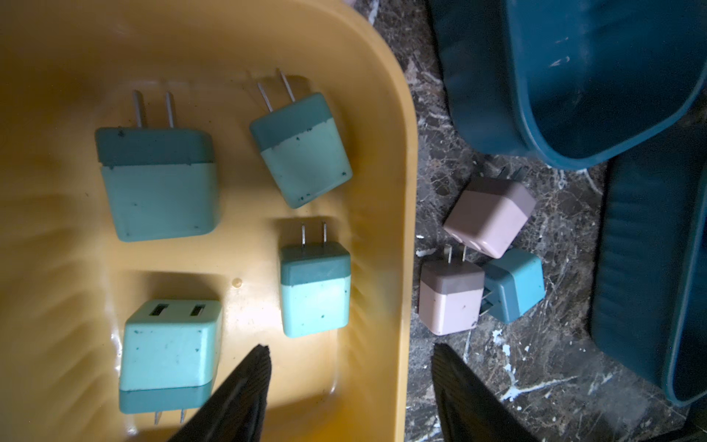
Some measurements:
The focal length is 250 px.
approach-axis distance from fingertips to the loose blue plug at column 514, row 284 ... 84 millimeters.
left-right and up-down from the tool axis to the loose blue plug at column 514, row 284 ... Right by 126 millimeters / down by 41 millimeters.
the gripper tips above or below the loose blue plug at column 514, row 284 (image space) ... Below.
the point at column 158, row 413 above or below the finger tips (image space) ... Below.
